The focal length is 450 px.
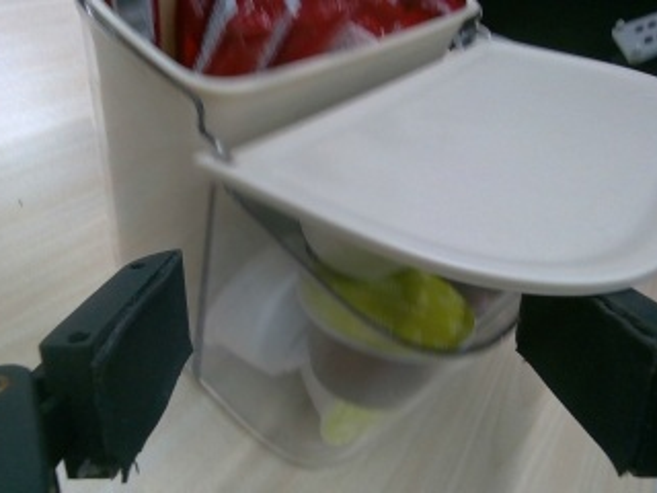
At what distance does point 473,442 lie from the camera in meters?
0.214

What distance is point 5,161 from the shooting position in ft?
0.780

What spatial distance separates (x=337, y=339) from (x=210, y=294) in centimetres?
4.5

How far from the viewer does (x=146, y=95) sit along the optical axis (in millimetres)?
109

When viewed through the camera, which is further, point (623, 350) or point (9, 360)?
point (9, 360)

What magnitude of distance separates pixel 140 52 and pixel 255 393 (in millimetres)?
142

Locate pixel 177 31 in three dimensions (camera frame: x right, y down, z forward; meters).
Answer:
(-0.049, -0.070, 0.143)

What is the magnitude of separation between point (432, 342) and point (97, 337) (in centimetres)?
8.9

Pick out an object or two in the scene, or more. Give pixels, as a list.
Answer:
- clear box (265,339)
- lid (491,175)

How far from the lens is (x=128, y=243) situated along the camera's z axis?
0.171 meters

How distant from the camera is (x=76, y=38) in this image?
1.088ft

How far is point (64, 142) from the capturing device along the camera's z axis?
0.259 m

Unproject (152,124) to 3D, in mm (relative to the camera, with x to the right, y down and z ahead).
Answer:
(-46, -32, 114)

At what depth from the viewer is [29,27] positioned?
12.72 inches

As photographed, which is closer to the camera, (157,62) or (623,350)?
(623,350)

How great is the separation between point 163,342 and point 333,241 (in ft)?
0.200

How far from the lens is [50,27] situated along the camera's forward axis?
1.086 ft
